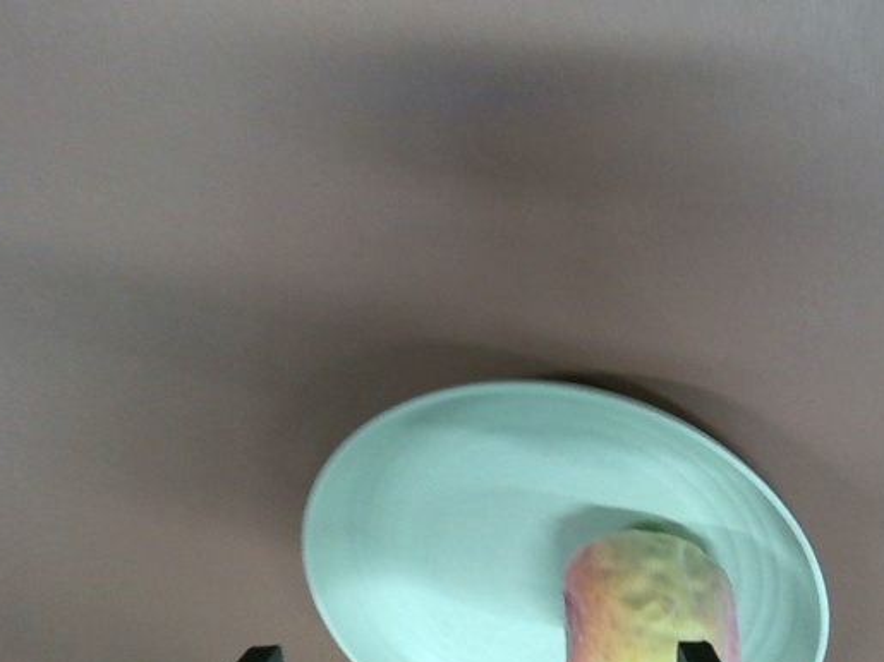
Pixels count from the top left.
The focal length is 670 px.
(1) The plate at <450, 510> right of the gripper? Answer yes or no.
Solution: No
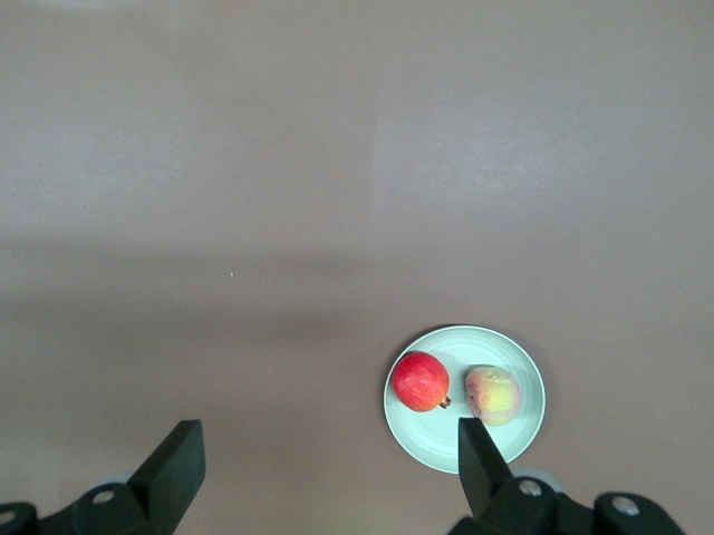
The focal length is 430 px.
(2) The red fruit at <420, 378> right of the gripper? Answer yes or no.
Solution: Yes
